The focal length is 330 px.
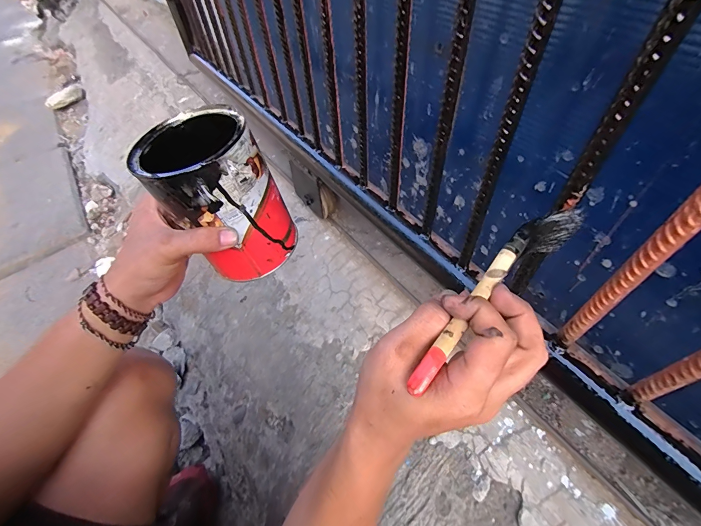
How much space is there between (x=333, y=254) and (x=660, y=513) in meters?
0.510

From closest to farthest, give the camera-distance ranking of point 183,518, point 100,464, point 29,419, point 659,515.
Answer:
point 29,419, point 100,464, point 659,515, point 183,518

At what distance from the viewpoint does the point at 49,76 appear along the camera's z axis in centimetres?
185.3

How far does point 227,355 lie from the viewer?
1.987ft

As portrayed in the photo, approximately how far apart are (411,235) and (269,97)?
0.395 metres

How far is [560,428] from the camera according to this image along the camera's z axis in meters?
0.402

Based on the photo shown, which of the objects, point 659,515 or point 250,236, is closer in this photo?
point 250,236

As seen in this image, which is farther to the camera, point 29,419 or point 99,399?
point 99,399

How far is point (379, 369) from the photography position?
0.661 ft

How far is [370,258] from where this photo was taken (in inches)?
22.88

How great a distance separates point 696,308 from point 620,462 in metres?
0.206

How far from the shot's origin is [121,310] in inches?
10.92

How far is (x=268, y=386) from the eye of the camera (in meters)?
0.548

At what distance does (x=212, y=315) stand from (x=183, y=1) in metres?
0.731

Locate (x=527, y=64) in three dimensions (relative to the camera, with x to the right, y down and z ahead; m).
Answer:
(0.112, -0.126, 0.213)

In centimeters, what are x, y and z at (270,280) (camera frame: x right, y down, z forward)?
(-15.1, 3.3, 62.0)

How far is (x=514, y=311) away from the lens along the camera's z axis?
20.4 centimetres

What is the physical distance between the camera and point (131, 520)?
1.051ft

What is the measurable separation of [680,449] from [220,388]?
0.589 meters

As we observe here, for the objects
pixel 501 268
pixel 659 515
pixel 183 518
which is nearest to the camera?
pixel 501 268

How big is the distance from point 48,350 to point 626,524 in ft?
1.875

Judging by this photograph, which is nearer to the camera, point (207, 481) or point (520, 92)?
point (520, 92)

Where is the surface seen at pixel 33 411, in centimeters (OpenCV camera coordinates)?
(-25.8, 12.0, 26.5)
